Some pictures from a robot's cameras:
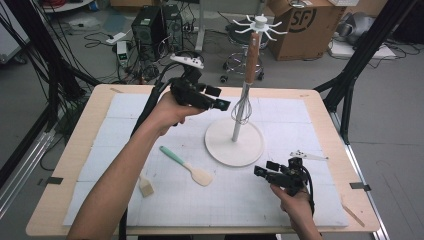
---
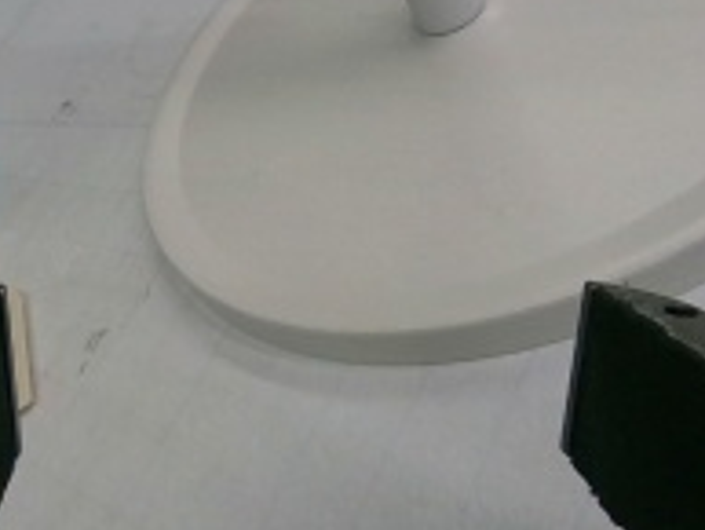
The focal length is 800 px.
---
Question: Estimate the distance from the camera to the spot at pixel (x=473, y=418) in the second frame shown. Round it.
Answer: About 16 centimeters

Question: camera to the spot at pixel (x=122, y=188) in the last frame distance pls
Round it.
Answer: About 27 centimeters

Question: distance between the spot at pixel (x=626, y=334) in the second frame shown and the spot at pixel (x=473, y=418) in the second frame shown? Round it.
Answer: About 7 centimeters

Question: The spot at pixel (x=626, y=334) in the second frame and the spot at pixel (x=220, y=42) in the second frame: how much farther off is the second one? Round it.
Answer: About 19 centimeters

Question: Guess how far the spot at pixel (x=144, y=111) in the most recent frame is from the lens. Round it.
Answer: About 30 centimeters

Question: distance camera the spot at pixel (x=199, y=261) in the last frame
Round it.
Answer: About 21 centimeters

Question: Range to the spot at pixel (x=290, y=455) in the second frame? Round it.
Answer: About 18 centimeters

